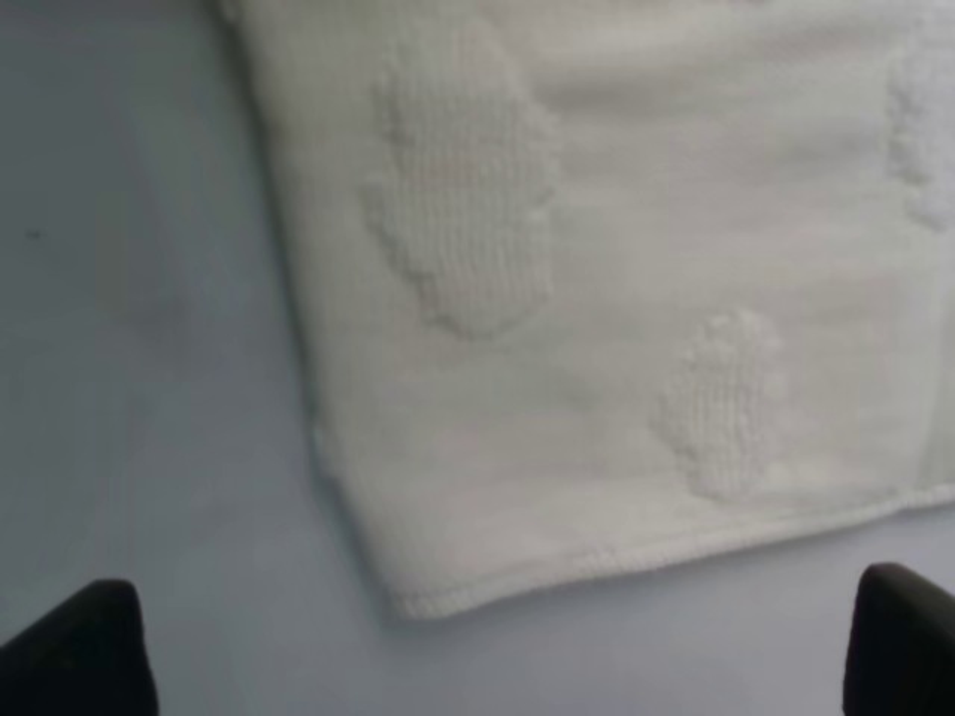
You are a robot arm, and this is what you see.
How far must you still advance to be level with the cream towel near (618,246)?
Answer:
Estimated 2.0 in.
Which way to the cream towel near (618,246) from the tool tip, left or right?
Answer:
Pretty sure it's right.
